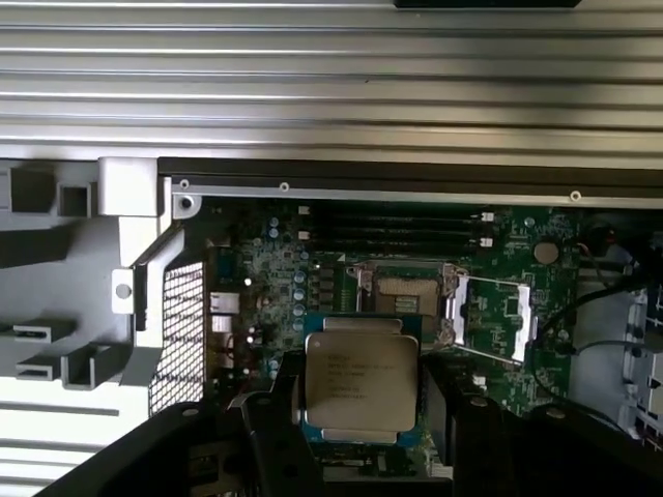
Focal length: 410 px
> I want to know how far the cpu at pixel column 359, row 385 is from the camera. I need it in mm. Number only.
136
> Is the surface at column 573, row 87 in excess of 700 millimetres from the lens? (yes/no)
No.
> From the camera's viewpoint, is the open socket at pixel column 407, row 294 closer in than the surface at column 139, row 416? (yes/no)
No.
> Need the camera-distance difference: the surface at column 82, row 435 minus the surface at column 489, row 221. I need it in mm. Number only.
72
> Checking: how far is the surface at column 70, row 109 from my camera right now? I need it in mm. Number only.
367
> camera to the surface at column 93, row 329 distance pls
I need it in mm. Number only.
378
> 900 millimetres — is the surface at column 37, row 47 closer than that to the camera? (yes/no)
Yes.
